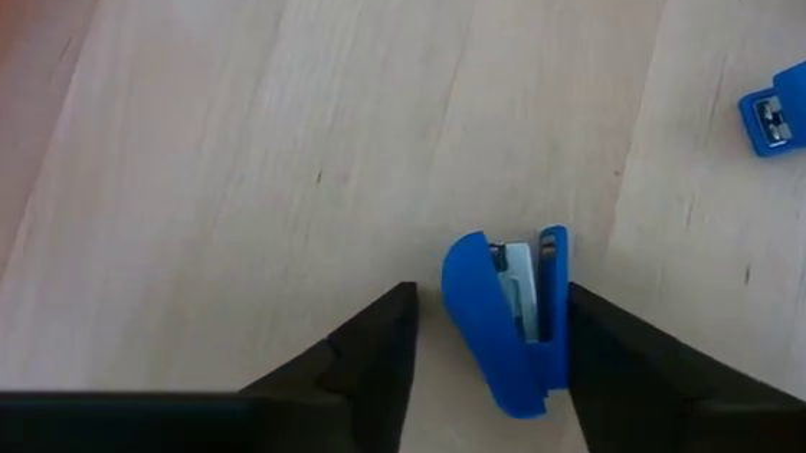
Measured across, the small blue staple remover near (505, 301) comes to 0.9 in.
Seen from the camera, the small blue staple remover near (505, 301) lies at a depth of 3.6 in.
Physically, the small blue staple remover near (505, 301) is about 1.3 in in length.
